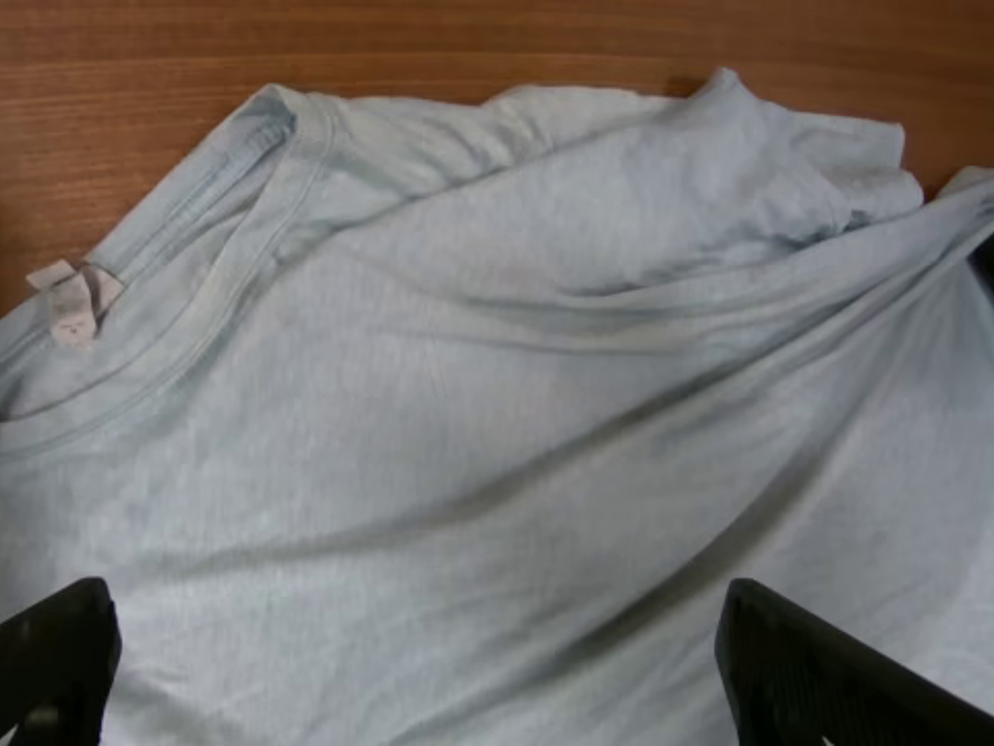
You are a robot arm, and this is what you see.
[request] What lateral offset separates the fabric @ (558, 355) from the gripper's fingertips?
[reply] 6.3 centimeters to the right
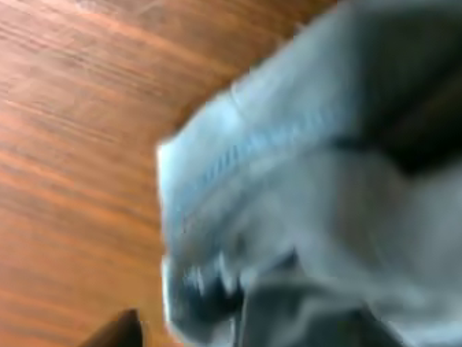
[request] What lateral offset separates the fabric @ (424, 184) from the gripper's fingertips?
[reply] 3.0 centimeters to the right
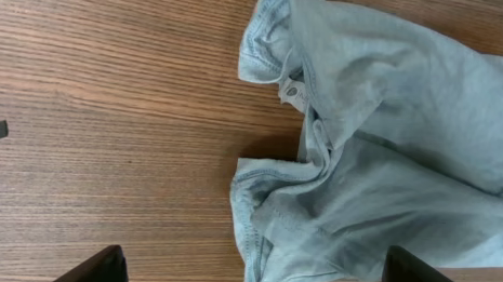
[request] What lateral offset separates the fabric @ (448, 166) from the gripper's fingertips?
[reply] 14.4 centimeters to the right
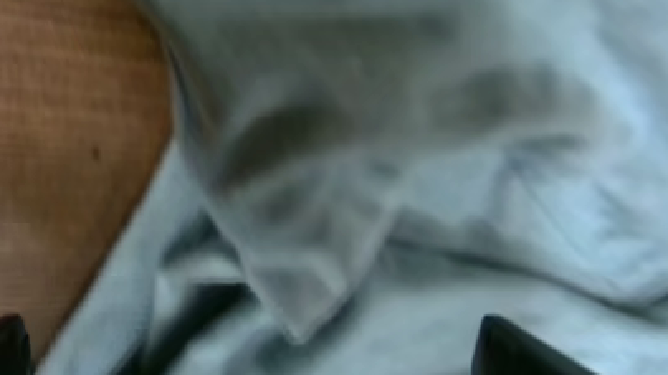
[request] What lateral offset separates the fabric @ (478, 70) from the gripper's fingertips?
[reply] 5.2 centimeters to the right
